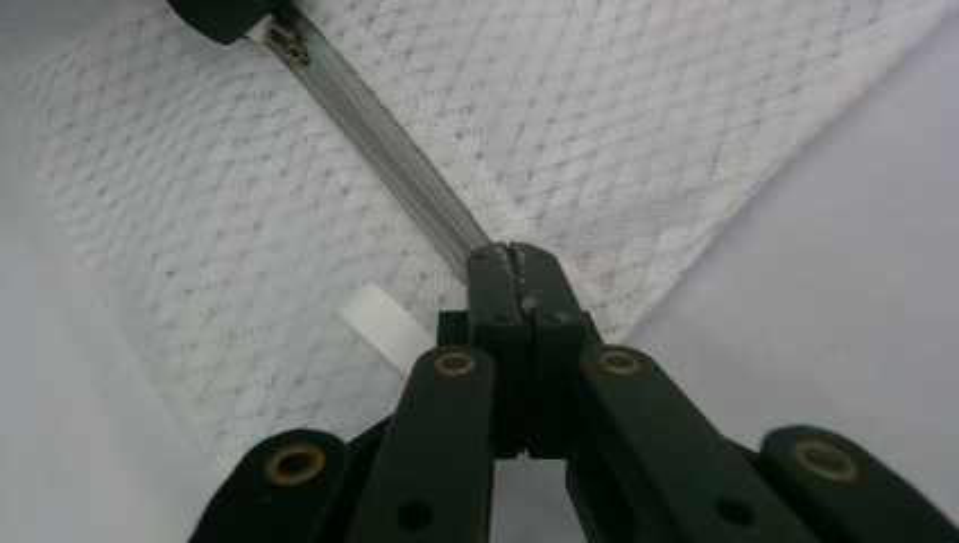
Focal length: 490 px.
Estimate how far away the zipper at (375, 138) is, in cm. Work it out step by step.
Real size ≈ 1.2 cm
Endpoints: (360, 152), (396, 121)
Size in pixels = √((396 - 360)² + (152 - 121)²) = 48 px
Depth = focal length × real size / size in pixels = 490 × 1.2 / 48 = 12.2 cm
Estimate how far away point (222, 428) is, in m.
0.112
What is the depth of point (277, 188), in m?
0.120
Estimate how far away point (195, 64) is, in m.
0.144
